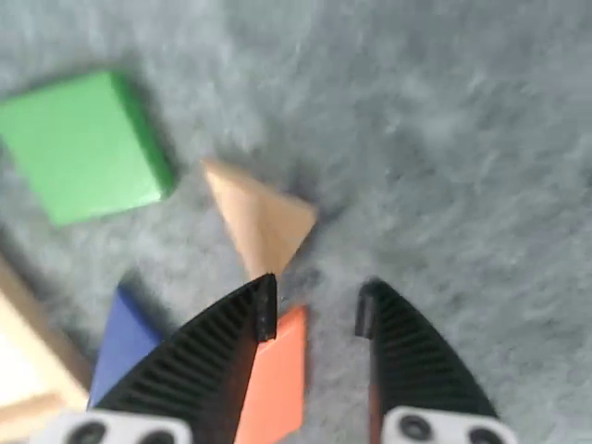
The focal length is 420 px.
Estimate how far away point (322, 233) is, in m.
0.124
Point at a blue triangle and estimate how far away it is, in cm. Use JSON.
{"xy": [130, 338], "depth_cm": 13.4}
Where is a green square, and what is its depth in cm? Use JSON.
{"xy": [79, 136], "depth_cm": 10.9}
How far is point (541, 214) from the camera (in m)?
0.119
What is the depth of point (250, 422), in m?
0.146
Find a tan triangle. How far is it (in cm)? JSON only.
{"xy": [270, 222], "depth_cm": 11.6}
